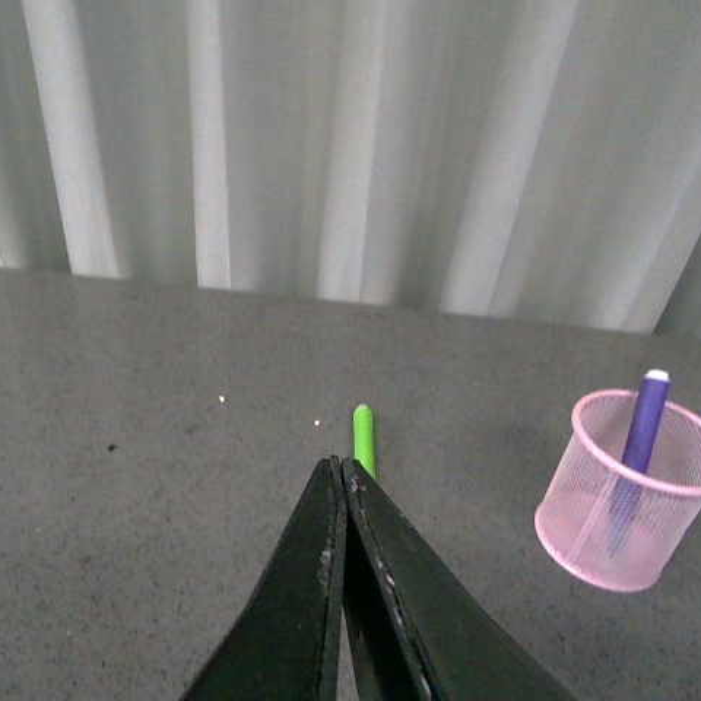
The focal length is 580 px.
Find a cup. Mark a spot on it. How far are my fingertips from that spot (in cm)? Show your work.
Where the fingertips would meet: pixel (328, 481), depth ≈ 10.2 cm
Cup: pixel (636, 492), depth ≈ 32.6 cm
Forward = object depth - fingertip depth = 32.6 - 10.2 = 22.4 cm
Right of the fingertips ≈ 19.3 cm
Down from the fingertips ≈ 5.4 cm
Straight-line distance = √(forward² + right² + down²) = √(22.4² + 19.3² + 5.4²) = 30.1 cm
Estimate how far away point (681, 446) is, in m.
0.366
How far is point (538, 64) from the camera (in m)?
0.510
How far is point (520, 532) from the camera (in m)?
0.402
